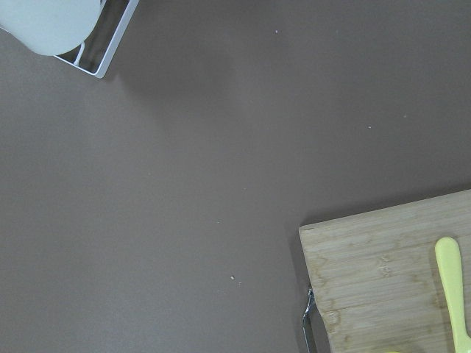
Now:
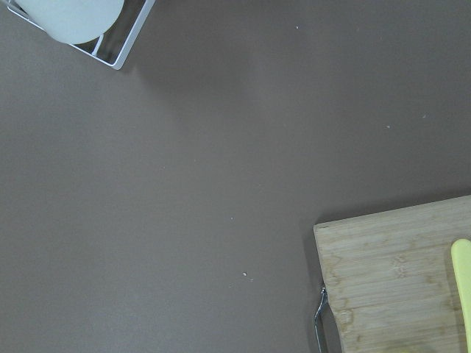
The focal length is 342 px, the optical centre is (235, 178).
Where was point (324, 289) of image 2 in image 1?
[311, 290]
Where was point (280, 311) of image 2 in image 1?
[269, 313]
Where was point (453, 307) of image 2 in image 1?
[439, 305]
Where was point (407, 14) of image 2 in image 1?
[385, 14]
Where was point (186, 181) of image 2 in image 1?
[171, 187]
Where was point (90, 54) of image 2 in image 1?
[73, 63]
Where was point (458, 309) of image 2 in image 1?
[444, 307]
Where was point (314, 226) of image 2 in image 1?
[299, 228]
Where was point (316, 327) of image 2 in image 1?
[303, 329]
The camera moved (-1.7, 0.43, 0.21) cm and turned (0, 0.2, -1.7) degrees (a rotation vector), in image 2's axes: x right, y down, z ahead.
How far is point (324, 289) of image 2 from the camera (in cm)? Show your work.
Match in image 1: (311, 290)
Lens distortion: small
Corrected for the turn = (311, 290) rotated by (0, -0.2, 1.7) degrees = (306, 292)
Shift in x = 306 - 324 = -18 px
Pixels from centre = 306 - 235 = 71 px
Depth = (focal length · move right - pixels from centre · move ahead) / shift = (342 · (-1.7) - 71 · 0.21) / (-18) = (-581.4 - 14.91) / (-18) = -596.31 / (-18) = 33.1 cm
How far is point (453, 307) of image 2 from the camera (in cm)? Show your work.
Match in image 1: (439, 305)
Lens distortion: small
Corrected for the turn = (439, 305) rotated by (0, -0.2, 1.7) degrees = (434, 311)
Shift in x = 434 - 453 = -19 px
Pixels from centre = 434 - 235 = 199 px
Depth = (focal length · move right - pixels from centre · move ahead) / shift = (342 · (-1.7) - 199 · 0.21) / (-19) = (-581.4 - 41.79) / (-19) = -623.19 / (-19) = 32.8 cm
